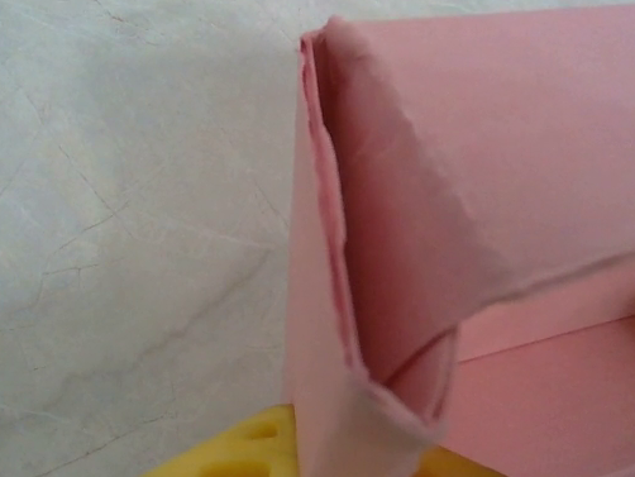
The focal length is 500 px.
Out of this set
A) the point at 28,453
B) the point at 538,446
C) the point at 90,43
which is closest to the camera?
the point at 28,453

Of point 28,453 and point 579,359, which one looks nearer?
point 28,453

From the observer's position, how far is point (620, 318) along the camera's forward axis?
0.158 meters

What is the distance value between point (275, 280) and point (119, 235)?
45 mm

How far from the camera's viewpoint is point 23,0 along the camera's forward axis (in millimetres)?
159

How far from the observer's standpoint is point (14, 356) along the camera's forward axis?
118 mm

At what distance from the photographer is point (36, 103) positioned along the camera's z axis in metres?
0.146

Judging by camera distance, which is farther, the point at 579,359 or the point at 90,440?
the point at 579,359

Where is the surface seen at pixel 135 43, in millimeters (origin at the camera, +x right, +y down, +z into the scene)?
(-59, -64, 162)

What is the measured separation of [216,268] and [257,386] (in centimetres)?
3.4

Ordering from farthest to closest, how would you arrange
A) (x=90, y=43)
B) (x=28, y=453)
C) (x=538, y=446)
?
(x=90, y=43), (x=538, y=446), (x=28, y=453)

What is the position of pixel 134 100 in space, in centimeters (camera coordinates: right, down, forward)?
(-5.7, -4.3, 15.4)

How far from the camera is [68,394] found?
4.62 inches

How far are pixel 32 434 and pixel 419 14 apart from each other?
193mm

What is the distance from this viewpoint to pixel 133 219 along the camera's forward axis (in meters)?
0.139

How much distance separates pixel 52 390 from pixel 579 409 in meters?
0.142

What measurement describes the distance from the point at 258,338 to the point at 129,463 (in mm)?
43

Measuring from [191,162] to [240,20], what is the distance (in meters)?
0.061

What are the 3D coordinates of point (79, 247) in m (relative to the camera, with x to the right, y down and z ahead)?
(-0.064, 0.002, 0.132)

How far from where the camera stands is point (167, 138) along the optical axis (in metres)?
0.151

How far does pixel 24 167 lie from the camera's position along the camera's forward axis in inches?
5.40

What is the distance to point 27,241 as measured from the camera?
129mm

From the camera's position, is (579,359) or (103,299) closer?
(103,299)
